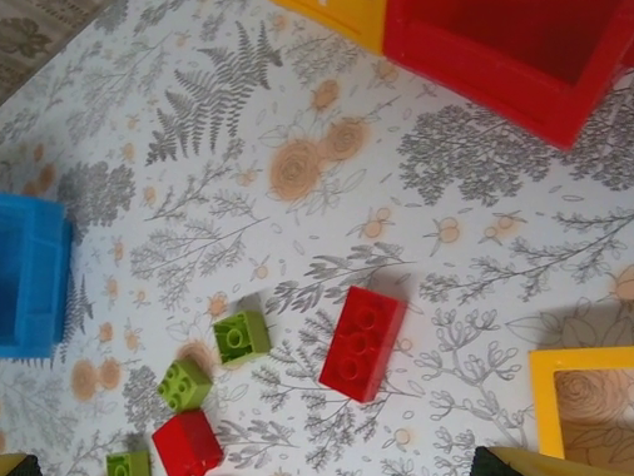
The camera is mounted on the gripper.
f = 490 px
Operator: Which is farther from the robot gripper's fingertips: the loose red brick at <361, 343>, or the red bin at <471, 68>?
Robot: red bin
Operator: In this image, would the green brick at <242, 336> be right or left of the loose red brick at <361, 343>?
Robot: left
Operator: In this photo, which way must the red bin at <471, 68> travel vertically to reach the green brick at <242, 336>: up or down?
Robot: down
